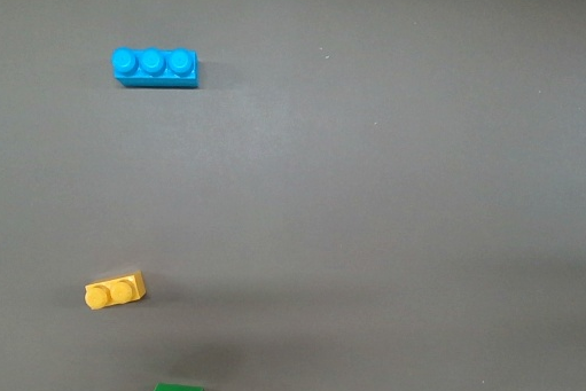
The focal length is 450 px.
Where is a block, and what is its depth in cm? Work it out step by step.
Location: (149, 67)
Endpoints: (112, 67), (197, 67)
Apparent span = 197 - 112 = 85 px
True span ≈ 9.6 cm
Distance = focal length × true span / apparent span = 450 × 9.6 / 85 = 50.8 cm
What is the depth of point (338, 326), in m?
0.60
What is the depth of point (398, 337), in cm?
60.3
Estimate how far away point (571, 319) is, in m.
0.60
